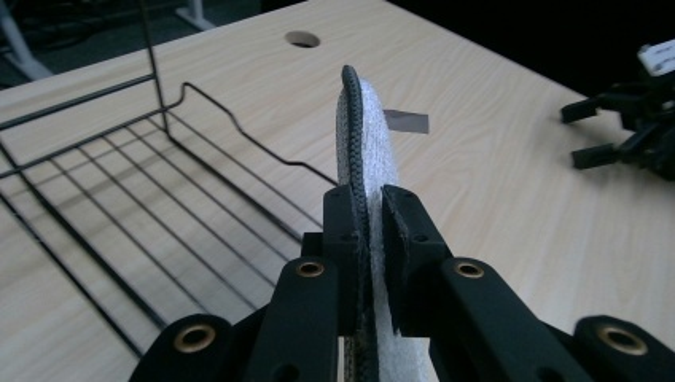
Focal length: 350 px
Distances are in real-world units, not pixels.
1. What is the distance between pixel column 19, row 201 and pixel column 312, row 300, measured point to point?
28.4 cm
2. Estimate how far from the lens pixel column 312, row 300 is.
6.3 cm
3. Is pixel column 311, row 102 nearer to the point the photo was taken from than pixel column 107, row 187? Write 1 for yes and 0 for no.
0
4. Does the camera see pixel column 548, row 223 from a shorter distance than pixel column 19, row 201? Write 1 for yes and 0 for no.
0
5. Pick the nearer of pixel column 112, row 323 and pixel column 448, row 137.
Pixel column 112, row 323
